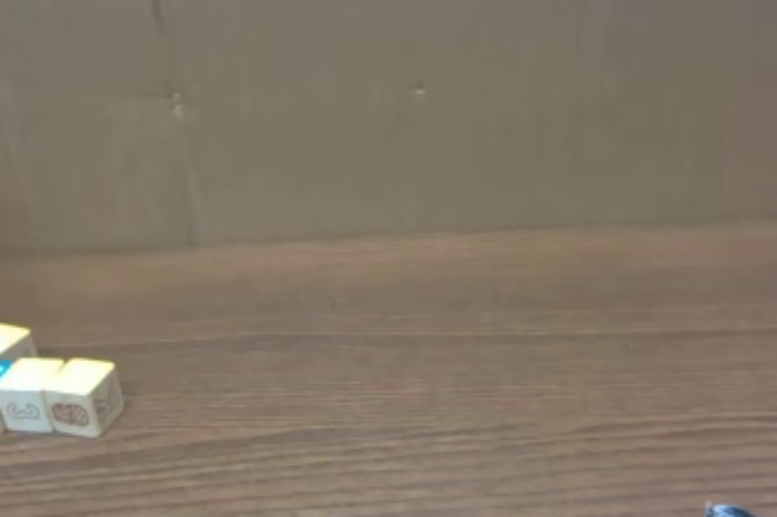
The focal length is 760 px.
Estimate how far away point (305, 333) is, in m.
0.503
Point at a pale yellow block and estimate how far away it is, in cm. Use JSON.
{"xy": [19, 387], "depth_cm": 41.9}
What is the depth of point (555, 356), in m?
0.451
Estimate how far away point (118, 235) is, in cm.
65.6
